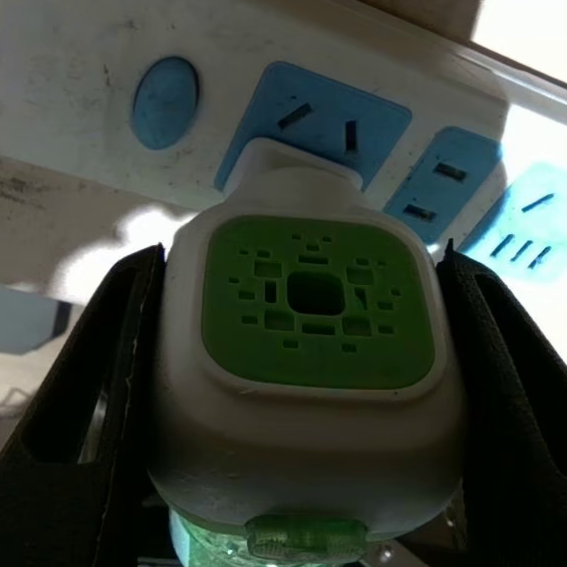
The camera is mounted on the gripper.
- If this photo were printed on thin paper, held up to a light and viewed from the back, on which side would the power strip be: right or left?
- Right.
- Suppose the image is cut in two down the middle and only the left piece is saved. Is the power strip in the saved piece?
- Yes.
